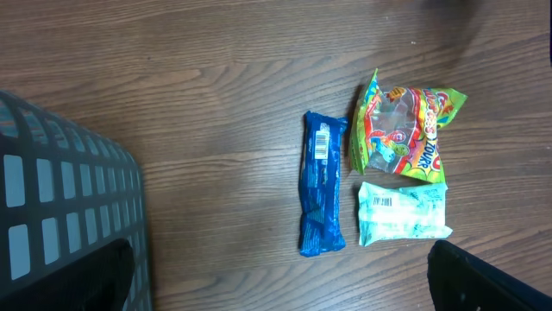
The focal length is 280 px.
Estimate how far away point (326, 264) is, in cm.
38.2
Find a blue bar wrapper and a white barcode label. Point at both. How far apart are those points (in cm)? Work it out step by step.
Blue bar wrapper: at (323, 240), depth ≈ 35.4 cm
White barcode label: at (321, 135), depth ≈ 36.3 cm
Offset in the image plane ≈ 13.4 cm
Depth offset = 36.3 − 35.4 = 0.9 cm
Distance = √(offset in the image plane² + depth offset²) = √(13.4² + 0.9²) = 13.4 cm
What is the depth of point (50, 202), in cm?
17.2
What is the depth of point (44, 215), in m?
0.165
